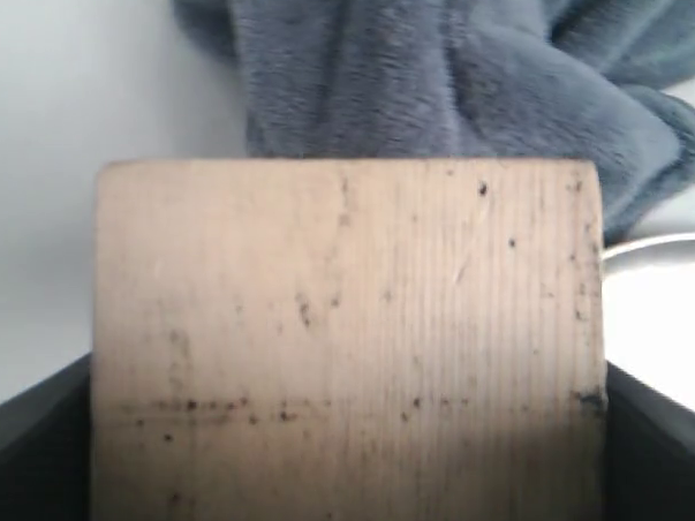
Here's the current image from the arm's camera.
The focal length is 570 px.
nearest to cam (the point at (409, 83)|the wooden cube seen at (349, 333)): wooden cube seen at (349, 333)
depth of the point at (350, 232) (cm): 8.9
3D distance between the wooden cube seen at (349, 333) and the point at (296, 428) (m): 0.016
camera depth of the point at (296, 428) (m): 0.088
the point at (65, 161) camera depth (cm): 28.2
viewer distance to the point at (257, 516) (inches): 3.4
